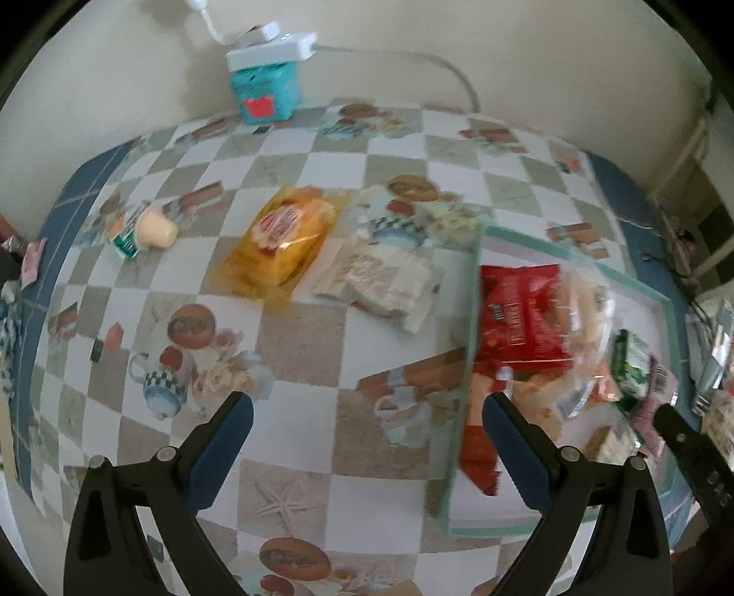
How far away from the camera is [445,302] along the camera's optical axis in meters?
0.21

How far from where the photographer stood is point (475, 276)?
0.19 meters

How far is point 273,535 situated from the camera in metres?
0.15

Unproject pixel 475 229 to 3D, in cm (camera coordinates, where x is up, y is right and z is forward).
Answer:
(7.9, 10.1, 23.9)

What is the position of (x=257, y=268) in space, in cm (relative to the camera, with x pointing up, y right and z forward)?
(3.2, -7.6, 18.5)

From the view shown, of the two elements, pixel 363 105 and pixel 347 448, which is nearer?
pixel 347 448

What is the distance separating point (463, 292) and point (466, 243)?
0.162 ft

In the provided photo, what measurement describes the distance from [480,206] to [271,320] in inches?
8.74

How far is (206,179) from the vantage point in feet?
0.87

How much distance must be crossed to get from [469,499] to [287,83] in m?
0.47

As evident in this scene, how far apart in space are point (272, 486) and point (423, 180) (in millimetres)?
301

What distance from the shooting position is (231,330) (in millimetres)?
202

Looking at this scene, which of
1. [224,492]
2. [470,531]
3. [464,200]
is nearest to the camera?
[470,531]

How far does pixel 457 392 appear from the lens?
0.617 ft

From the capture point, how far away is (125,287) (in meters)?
0.21

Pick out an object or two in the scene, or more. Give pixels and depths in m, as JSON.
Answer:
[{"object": "white pack", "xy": [385, 286], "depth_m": 0.196}, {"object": "red pack", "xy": [477, 451], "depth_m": 0.134}, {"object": "small pudding cup", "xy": [147, 229], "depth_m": 0.202}, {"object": "yellow pack", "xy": [282, 241], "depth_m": 0.187}]

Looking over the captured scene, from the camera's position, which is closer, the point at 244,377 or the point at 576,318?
the point at 576,318

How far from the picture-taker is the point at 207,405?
18.0 cm
